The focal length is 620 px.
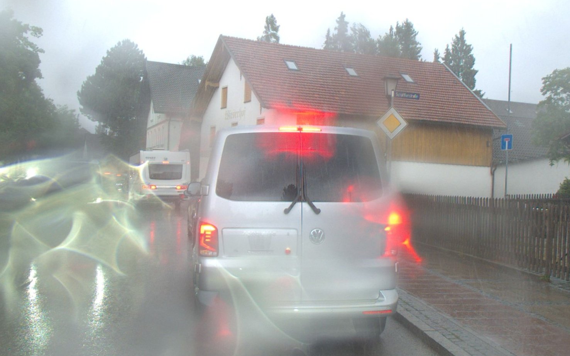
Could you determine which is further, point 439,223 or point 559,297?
point 439,223

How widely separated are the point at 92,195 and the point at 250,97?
20.0 meters

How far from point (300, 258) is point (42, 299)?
4137 millimetres

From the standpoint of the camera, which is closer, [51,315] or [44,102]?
[51,315]

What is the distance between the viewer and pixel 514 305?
23.1 ft

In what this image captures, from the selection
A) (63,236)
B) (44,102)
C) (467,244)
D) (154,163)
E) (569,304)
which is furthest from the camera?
(44,102)

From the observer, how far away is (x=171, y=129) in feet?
186

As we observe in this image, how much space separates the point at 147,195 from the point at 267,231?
75.7 feet

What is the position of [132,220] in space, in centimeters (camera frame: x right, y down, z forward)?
(-672, 179, 2752)

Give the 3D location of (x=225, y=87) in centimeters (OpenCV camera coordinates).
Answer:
(-375, -543, 3919)

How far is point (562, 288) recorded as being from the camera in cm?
833

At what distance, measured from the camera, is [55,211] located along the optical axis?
15.9m

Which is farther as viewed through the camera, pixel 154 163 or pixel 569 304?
pixel 154 163

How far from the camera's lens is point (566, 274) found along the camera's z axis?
27.8ft

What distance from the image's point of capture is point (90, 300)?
25.5 ft

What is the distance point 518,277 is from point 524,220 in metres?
0.91

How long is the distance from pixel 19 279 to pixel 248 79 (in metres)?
25.0

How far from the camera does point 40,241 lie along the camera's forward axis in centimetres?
1563

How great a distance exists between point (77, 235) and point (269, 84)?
62.6 feet

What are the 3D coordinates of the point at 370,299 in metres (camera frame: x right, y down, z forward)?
(0.73, 0.98, 5.30)

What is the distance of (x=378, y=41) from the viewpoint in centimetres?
1515

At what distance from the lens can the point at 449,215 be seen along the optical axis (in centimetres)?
1244

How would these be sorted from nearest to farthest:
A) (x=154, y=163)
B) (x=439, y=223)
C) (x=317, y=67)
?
(x=439, y=223) → (x=154, y=163) → (x=317, y=67)
